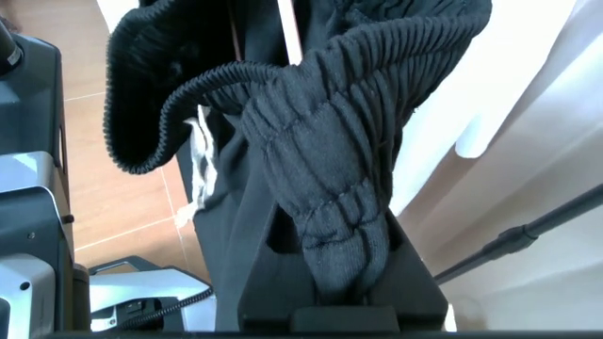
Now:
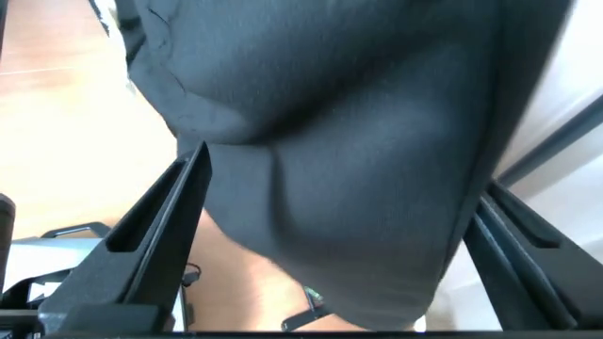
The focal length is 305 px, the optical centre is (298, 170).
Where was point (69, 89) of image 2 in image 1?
[86, 119]
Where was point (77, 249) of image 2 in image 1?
[117, 284]
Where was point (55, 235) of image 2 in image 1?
[95, 272]
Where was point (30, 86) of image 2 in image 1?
hidden
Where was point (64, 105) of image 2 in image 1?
[83, 136]
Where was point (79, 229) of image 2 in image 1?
[117, 264]
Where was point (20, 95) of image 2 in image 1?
hidden
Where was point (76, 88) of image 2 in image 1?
[93, 118]
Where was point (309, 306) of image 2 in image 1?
hidden
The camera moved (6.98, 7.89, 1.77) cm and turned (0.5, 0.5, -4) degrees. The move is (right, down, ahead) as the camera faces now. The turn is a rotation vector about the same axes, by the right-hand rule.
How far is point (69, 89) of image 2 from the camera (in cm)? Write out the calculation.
Match in image 1: (86, 119)
Lens distortion: small
Corrected for the turn = (86, 119) rotated by (-0.5, -0.5, 4) degrees = (86, 107)
Disparity in y = 107 - 89 = 18 px
Pixels from centre = 107 - 170 = -63 px
Depth = (focal length · move down - pixels from centre · move ahead) / disparity = (305 · 7.89 - (-63) · 1.77) / 18 = (2406.45 - (-111.51)) / 18 = 2517.96 / 18 = 139.9 cm
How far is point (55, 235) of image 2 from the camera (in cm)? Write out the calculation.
Match in image 1: (95, 272)
Lens distortion: small
Corrected for the turn = (95, 272) rotated by (-0.5, -0.5, 4) degrees = (84, 261)
Disparity in x = 84 - 55 = 29 px
Pixels from centre = 84 - 298 = -214 px
Depth = (focal length · move right - pixels from centre · move ahead) / disparity = (305 · 6.98 - (-214) · 1.77) / 29 = (2128.9 - (-378.78)) / 29 = 2507.68 / 29 = 86.5 cm
